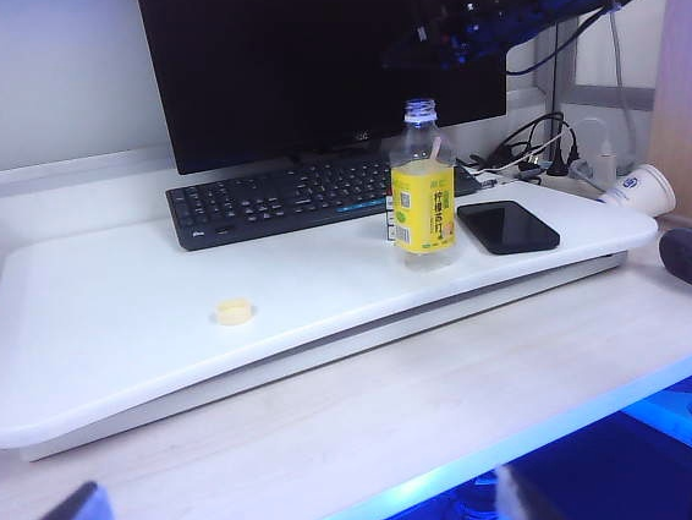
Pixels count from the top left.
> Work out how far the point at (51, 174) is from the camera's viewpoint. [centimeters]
~78.6 centimeters.
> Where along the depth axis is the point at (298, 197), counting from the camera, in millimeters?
~789 millimeters.
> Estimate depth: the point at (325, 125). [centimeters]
~82.8 centimeters.
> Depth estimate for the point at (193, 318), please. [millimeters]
~536 millimeters.
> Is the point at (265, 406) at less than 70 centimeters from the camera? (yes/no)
Yes.
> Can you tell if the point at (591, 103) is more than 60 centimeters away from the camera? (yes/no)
Yes.
